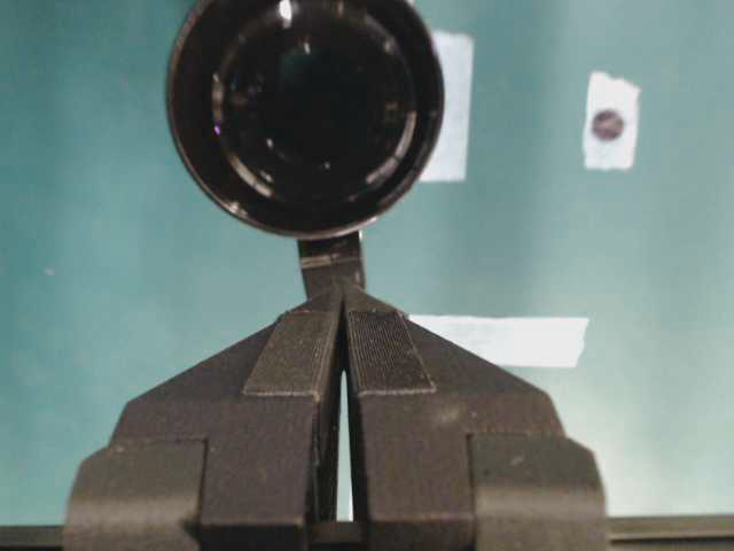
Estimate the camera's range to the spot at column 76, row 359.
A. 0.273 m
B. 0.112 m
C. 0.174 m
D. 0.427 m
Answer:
A. 0.273 m
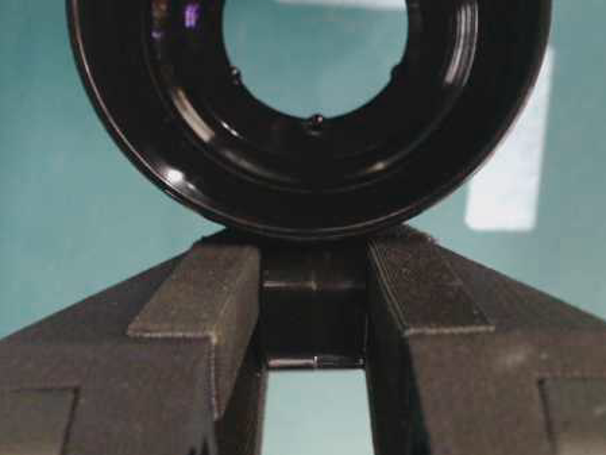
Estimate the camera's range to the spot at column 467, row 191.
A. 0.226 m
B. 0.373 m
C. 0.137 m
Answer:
A. 0.226 m
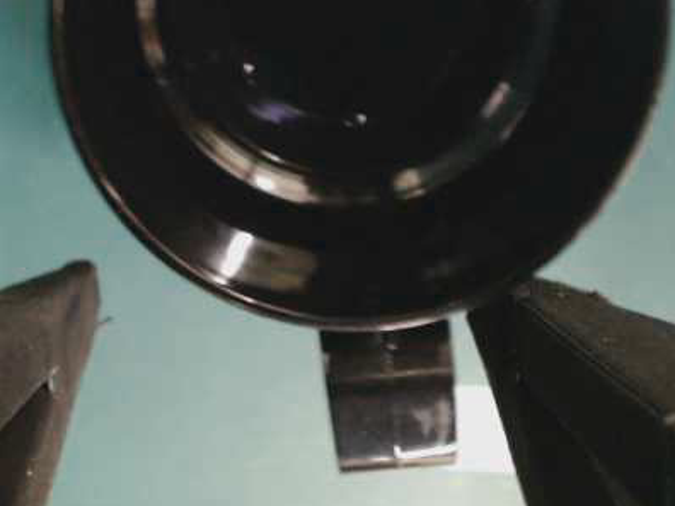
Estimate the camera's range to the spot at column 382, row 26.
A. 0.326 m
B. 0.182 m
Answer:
B. 0.182 m
